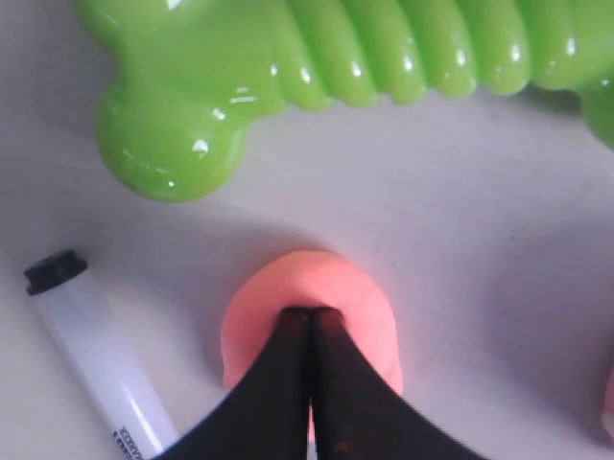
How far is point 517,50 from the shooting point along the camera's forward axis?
0.088 m

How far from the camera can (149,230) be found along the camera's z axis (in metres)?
0.126

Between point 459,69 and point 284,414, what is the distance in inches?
2.71

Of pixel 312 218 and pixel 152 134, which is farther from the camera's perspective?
pixel 312 218

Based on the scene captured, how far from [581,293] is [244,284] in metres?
0.088

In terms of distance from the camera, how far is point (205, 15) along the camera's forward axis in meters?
0.088

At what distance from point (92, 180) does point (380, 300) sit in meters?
0.080

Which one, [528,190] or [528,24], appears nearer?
[528,24]

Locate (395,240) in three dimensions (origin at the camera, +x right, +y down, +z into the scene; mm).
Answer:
(24, 8, 123)

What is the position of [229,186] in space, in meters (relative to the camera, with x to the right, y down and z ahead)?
(-0.019, -0.006, 0.121)

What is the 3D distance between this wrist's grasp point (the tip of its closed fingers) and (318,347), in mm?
26

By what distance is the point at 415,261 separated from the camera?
0.409 ft

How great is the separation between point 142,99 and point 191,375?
0.273 ft

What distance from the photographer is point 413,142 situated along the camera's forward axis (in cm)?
11.6

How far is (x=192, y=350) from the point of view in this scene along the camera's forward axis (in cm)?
13.6

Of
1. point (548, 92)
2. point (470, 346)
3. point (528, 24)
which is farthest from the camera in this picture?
point (470, 346)

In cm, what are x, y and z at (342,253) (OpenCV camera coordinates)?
(1.0, 1.1, 12.5)

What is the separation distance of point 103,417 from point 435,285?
97mm

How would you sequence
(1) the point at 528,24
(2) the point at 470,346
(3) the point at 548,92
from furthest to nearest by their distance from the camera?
(2) the point at 470,346 → (3) the point at 548,92 → (1) the point at 528,24

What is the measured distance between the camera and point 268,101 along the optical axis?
94 millimetres

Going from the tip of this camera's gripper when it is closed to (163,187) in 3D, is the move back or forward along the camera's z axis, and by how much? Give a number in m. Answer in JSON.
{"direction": "back", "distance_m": 0.021}

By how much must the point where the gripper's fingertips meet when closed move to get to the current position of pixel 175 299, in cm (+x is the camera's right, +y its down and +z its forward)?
(-3.8, -0.9, 1.1)

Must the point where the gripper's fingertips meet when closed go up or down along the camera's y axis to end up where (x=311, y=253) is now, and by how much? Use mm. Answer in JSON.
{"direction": "up", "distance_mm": 23}

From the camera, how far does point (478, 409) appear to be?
0.137 m

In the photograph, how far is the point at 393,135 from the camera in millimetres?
116

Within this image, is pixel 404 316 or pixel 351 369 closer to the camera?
pixel 351 369
